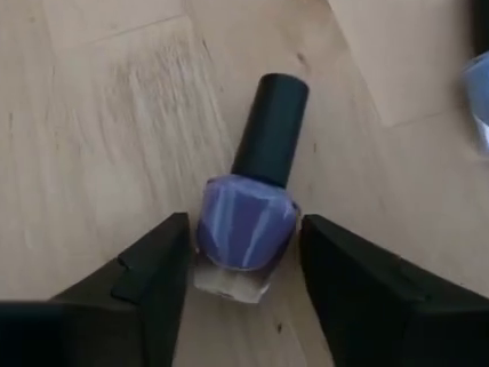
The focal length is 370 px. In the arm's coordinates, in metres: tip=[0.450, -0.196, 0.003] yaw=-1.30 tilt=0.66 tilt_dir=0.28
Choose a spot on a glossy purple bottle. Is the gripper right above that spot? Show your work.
Glossy purple bottle: at (246, 224)
Going straight down, the gripper lands at: (243, 225)
Gap right in the picture ≈ -0.001 m
Gap up in the picture ≈ -0.003 m
Picture right, in the arm's axes = (cos(yaw), sin(yaw)) = (cos(-1.30), sin(-1.30)) = (0.267, -0.964)
Picture up, in the arm's axes = (-sin(yaw), cos(yaw)) = (0.964, 0.267)
Move = gap right × picture right + gap up × picture up = -0.001 × (0.267, -0.964) + (-0.003) × (0.964, 0.267) = (-0.003, 0.000) m
Goal = tip + move = (0.450, -0.196) + (-0.003, 0.000) = (0.447, -0.196) m
Length of the move = √((-0.003)² + 0.000²) = 0.003 m
Lined up (within 0.02 m)? 0.003 < 0.02, so yes
